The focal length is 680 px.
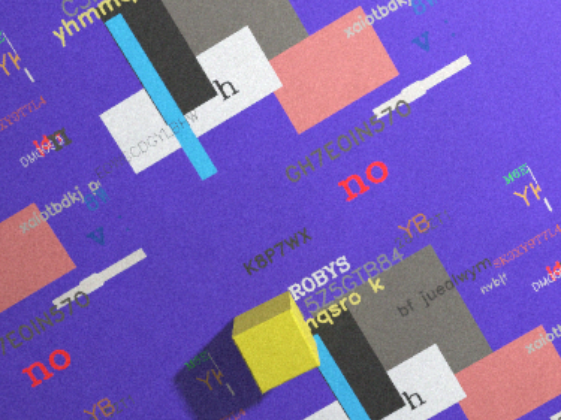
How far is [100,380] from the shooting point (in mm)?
333

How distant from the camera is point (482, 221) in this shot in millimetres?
324

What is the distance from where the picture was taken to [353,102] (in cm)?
31.2

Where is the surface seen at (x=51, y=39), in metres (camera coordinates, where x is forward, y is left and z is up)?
(0.304, 0.104, 0.078)

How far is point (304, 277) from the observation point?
32.7cm

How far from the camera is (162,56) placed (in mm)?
307

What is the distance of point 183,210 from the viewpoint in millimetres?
320

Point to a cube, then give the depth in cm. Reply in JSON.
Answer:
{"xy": [276, 343], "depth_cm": 30.1}

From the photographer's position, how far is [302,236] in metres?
0.32

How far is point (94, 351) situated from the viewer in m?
0.33
